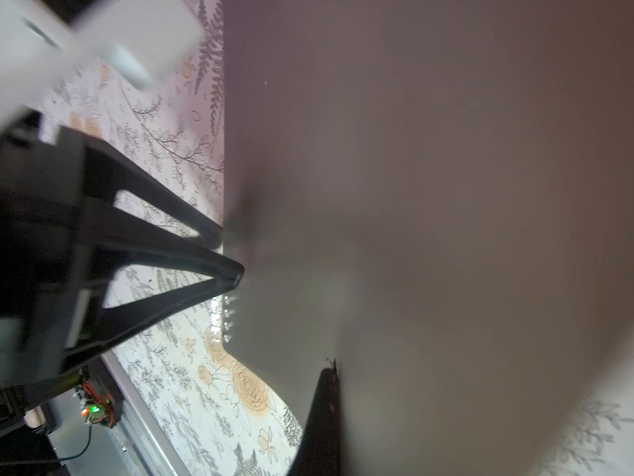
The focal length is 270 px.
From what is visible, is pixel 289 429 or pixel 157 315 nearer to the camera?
pixel 157 315

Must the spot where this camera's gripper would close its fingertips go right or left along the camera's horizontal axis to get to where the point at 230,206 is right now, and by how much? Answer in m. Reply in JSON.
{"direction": "left", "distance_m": 0.062}

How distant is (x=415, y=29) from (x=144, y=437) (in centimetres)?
46.6

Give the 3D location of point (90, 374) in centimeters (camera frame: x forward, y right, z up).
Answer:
(38.4, -30.1, -17.0)

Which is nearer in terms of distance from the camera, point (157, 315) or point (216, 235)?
point (157, 315)

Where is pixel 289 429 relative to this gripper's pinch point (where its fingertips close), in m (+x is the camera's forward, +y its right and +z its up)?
(0.094, -0.027, -0.075)

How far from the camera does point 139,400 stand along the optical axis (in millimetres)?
337

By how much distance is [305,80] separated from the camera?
12.0 centimetres

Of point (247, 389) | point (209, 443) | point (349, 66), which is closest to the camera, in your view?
point (349, 66)

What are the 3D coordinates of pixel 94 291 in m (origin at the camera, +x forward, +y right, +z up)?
(0.103, -0.080, -0.018)

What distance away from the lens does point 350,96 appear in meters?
0.11

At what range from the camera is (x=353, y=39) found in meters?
0.10

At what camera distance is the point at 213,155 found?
0.566 feet

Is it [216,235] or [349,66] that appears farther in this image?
[216,235]

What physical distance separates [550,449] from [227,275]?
0.15 m

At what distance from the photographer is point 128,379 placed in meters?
0.35

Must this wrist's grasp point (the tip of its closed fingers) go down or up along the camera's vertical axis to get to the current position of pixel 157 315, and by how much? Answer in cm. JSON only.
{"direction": "up", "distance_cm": 1.8}

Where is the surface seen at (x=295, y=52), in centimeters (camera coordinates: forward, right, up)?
(12.0, -0.9, 7.9)

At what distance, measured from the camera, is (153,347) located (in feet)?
0.94

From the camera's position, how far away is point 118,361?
0.35 metres

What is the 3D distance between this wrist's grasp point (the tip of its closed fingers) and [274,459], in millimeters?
161

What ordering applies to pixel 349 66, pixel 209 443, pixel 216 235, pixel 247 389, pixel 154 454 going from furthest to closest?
pixel 154 454 → pixel 209 443 → pixel 247 389 → pixel 216 235 → pixel 349 66

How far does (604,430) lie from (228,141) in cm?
20.7

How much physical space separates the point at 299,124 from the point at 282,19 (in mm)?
44

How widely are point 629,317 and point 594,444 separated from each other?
1.85 inches

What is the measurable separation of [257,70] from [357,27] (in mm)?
57

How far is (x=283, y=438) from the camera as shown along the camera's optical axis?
0.20 metres
